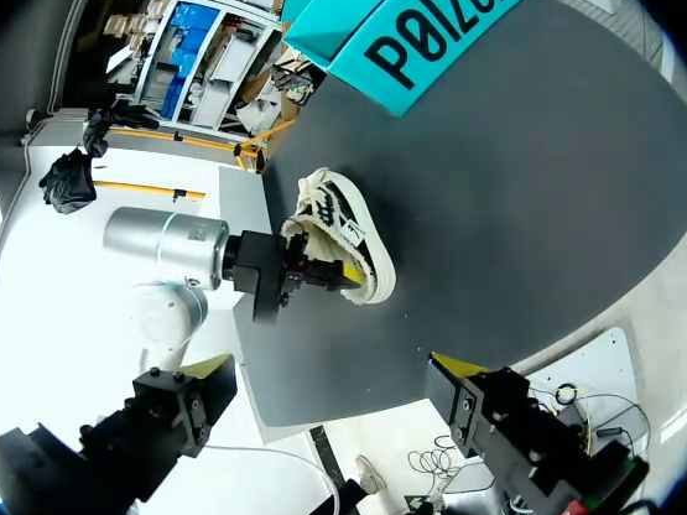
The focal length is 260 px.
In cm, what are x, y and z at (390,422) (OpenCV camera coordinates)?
(26.5, 88.9, 119.2)

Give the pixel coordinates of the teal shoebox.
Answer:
[430,29]

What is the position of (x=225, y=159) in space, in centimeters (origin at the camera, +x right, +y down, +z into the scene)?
(-109.9, -94.3, 216.7)

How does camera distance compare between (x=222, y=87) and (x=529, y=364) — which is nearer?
(x=529, y=364)

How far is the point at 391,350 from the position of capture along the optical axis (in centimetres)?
36.3

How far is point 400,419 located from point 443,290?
1.176m

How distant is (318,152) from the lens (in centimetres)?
53.0

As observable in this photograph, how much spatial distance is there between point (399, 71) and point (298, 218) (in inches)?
10.26

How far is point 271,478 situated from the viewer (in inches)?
46.19

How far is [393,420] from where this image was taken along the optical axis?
1.185 meters

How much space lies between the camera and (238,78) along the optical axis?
65.54 inches

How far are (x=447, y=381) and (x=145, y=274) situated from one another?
35.1cm

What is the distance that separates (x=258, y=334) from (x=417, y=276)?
0.520 meters

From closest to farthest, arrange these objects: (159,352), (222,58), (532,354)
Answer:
(532,354), (159,352), (222,58)

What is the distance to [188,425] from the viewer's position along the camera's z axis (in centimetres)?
6.1

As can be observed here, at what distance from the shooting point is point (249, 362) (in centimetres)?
73.4

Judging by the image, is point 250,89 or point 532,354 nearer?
point 532,354

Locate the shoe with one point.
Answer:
(349, 238)

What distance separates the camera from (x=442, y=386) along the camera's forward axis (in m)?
0.087
